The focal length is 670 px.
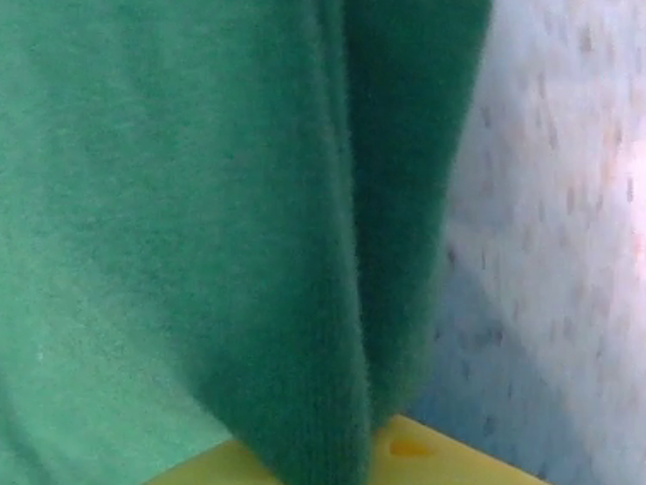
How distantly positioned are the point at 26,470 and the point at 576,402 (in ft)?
0.524

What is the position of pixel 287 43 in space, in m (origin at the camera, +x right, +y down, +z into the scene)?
(-0.007, -0.041, 0.135)

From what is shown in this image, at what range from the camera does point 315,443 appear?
0.082m

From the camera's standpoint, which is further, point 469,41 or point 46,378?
point 46,378

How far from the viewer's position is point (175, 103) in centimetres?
15.1

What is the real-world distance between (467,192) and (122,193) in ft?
0.277

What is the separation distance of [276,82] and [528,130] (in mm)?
59

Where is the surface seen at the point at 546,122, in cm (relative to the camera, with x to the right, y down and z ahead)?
(5.1, -2.8, 15.0)

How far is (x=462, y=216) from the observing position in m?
0.158

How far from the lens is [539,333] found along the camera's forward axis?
0.155 meters

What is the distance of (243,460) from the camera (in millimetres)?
77

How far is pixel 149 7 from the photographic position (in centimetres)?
15.0

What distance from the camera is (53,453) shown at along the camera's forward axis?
0.657ft

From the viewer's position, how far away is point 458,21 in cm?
15.1

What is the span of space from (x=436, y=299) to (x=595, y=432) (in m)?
0.046

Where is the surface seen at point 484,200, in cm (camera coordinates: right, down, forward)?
(3.8, -1.0, 15.6)

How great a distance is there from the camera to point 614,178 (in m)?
0.147

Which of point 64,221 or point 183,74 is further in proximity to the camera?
point 64,221

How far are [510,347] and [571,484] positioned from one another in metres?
0.034
